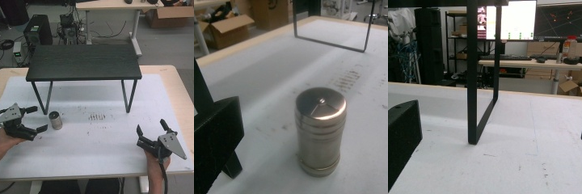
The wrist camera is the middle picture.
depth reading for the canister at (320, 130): 5.0 in.
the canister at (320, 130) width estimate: 1.4 in.
